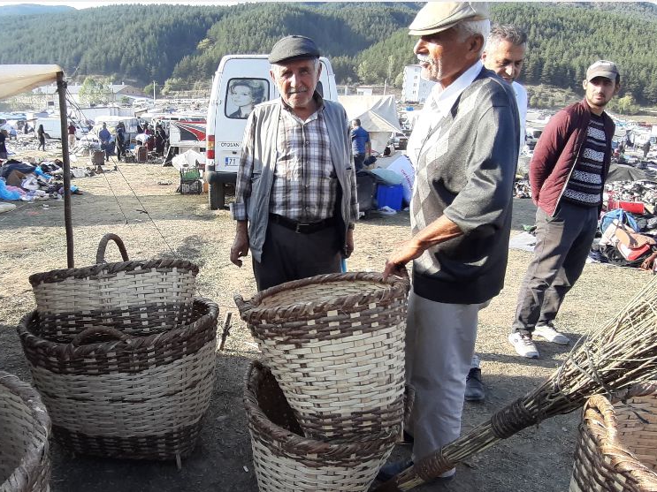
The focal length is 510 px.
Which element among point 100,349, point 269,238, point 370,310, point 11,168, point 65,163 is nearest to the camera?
point 370,310

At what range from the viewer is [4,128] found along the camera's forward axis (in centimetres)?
3991

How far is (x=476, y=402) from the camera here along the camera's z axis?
3.19m

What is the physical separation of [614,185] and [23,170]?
50.1 ft

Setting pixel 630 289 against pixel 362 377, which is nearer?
pixel 362 377

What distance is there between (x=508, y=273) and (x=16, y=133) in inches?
1799

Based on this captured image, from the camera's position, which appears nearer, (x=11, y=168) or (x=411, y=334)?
(x=411, y=334)

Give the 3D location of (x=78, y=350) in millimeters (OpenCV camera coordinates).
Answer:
(-1041, 434, 2063)

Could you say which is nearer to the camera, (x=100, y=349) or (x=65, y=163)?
(x=100, y=349)

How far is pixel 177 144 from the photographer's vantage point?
1763 centimetres

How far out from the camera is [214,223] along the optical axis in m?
8.44

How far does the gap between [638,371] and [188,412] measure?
1827 millimetres

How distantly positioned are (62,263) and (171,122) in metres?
16.6

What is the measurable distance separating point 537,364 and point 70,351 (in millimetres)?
3117

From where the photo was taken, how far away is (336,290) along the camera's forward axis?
7.05ft

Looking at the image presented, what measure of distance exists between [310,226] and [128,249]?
473cm

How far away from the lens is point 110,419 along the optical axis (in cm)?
221

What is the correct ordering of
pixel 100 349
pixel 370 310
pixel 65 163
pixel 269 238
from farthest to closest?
1. pixel 65 163
2. pixel 269 238
3. pixel 100 349
4. pixel 370 310

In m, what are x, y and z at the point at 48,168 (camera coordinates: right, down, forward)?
(-7.92, -2.20, 13.97)

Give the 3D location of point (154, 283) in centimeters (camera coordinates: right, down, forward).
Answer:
(-84, 18, 241)

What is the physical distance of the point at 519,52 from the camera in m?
3.02

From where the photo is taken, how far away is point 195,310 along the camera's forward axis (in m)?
2.74

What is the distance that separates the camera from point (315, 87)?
2.64m
